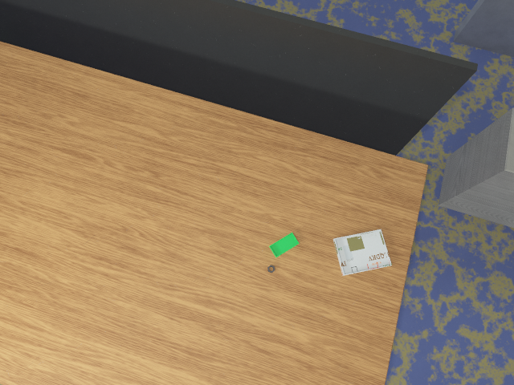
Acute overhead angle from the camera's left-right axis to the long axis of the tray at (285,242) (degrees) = 31 deg
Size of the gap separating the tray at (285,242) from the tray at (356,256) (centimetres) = 8.6 centimetres
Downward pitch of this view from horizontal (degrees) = 73 deg
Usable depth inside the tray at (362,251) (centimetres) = 1.1 centimetres
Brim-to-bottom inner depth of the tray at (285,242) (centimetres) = 0.8 centimetres
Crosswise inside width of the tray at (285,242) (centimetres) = 2.9 centimetres
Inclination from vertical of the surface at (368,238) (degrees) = 89 deg
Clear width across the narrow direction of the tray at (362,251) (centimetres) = 8.5 centimetres
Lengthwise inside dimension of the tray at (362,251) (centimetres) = 11.4 centimetres
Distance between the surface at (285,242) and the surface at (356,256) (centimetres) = 17.4 centimetres
